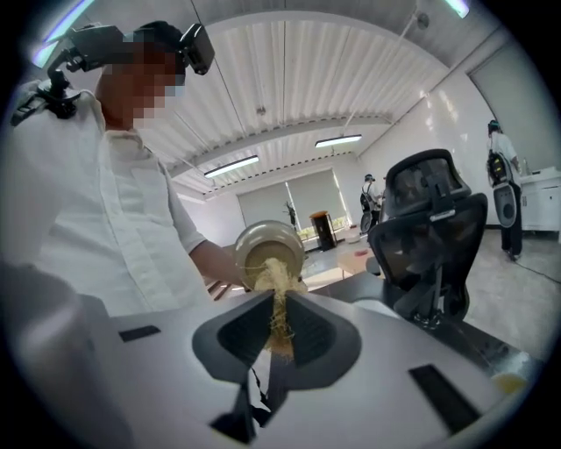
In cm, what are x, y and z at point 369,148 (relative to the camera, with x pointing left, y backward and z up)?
(-263.0, -328.1, 231.6)

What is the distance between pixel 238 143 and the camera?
7.198ft

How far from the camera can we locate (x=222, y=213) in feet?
13.21

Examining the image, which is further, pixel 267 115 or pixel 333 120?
pixel 333 120

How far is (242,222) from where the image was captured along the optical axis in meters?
4.03

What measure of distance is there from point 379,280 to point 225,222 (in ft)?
13.85

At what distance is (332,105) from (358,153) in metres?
2.56

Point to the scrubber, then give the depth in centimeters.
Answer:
[279, 302], 10.2 centimeters

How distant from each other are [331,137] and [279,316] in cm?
370.6

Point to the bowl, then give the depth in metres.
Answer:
(263,246), 0.152 metres

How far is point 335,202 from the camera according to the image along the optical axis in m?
4.00

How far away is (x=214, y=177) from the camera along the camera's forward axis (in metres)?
3.25

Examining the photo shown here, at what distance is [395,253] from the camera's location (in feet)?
1.34

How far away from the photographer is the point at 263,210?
4.03 m

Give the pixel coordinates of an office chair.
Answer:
(429,237)

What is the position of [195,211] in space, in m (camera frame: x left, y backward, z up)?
(2.879, -3.911, 0.429)

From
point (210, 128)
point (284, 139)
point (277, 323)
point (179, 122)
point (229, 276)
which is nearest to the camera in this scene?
point (277, 323)

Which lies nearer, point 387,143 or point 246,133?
point 246,133

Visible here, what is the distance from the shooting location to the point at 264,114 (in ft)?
5.58

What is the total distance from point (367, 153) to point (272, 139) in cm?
314.3
